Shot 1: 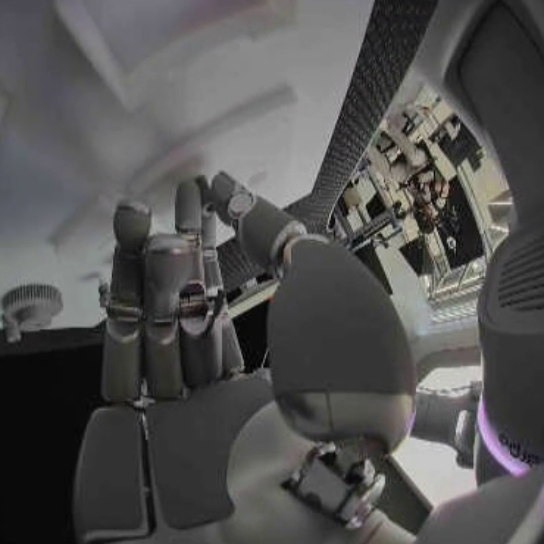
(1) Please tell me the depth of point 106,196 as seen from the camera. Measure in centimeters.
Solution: 8.7
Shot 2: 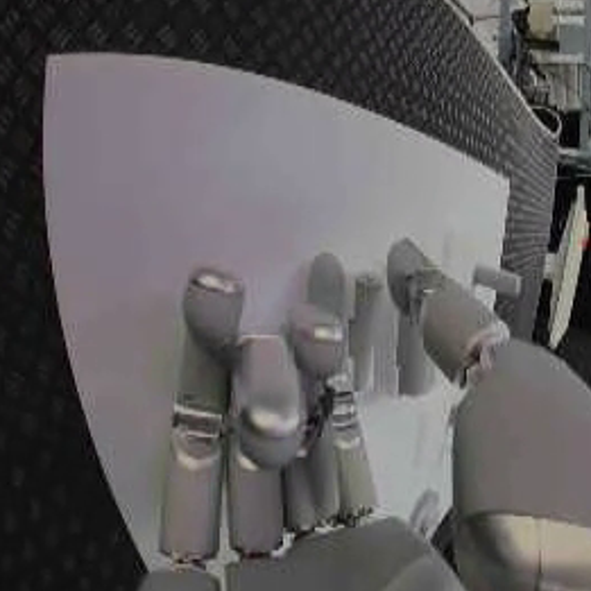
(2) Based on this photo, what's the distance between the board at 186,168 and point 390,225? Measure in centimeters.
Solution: 11.8
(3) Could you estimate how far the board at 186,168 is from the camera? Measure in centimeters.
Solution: 10.7
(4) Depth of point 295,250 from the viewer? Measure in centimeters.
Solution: 14.0
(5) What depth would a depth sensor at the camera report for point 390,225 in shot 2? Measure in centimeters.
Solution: 17.6
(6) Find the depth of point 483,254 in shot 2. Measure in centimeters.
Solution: 26.9
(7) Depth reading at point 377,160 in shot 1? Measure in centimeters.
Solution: 216.6
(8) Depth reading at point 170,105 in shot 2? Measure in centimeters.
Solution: 9.9
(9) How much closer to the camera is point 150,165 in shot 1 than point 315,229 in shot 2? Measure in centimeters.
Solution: 5.3
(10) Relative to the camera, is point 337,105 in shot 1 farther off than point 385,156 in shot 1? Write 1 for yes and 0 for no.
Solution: 0
